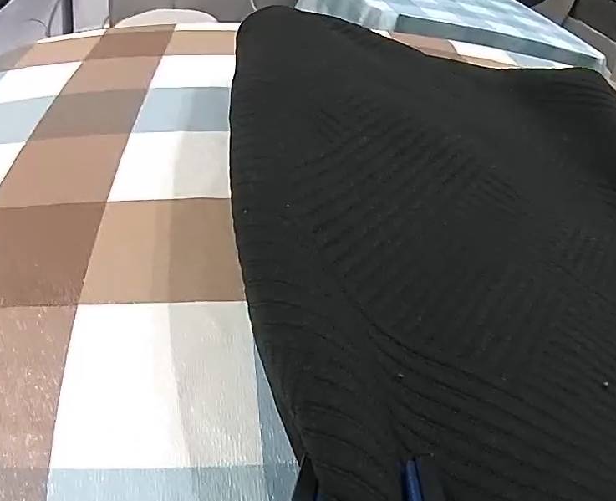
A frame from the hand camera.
Question: Of the spot at pixel (587, 291) and the spot at pixel (397, 394), which sits deeper in the scene?
Answer: the spot at pixel (587, 291)

Question: In this picture, how far from the camera is the spot at pixel (274, 88)?
Answer: 235 mm

Question: Give me the difference in range between the spot at pixel (147, 340) and the spot at pixel (61, 419), the first being farther.
Answer: 28 mm

